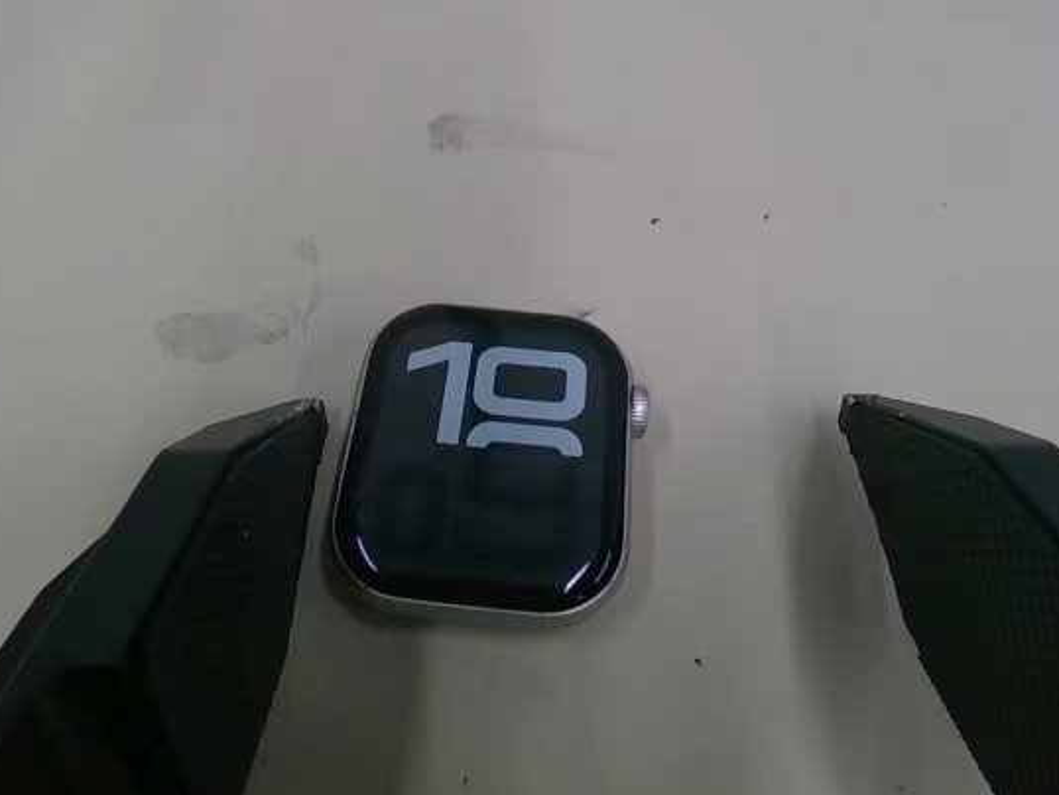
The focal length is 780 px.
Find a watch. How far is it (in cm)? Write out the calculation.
Location: (487, 467)
Endpoints: (466, 618), (511, 312)
Apparent span = sqrt((511 - 466)^2 + (618 - 312)^2) = 309 px
Real span ≈ 3.8 cm
Distance = focal length * real span / apparent span = 780 * 3.8 / 309 = 9.6 cm
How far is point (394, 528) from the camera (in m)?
0.089
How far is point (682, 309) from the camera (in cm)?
11.2
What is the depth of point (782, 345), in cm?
10.9
